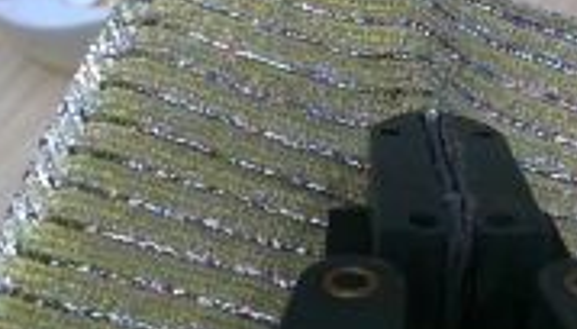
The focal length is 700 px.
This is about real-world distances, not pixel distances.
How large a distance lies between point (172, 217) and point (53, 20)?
0.277ft

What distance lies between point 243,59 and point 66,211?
4.3 cm

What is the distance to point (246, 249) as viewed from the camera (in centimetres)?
12.0

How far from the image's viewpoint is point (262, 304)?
0.116 m

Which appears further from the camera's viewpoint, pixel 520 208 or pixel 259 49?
pixel 259 49

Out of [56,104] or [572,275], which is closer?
[572,275]

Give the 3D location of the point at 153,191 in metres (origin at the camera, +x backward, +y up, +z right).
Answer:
(-0.124, -0.005, -0.023)

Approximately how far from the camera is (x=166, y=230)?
0.121 m

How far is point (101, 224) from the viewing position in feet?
0.395

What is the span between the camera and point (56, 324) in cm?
11.2

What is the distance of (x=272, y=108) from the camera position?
0.134 meters

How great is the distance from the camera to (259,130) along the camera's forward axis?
0.131m

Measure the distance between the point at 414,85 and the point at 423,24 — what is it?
1.6 centimetres

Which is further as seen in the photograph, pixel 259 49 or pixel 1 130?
pixel 1 130

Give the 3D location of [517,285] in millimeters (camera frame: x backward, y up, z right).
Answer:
(-79, -14, 27)

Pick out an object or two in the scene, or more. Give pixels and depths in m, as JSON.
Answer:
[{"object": "gold scouring cloth", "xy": [220, 172], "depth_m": 0.127}]

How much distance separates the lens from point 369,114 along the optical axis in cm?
13.5
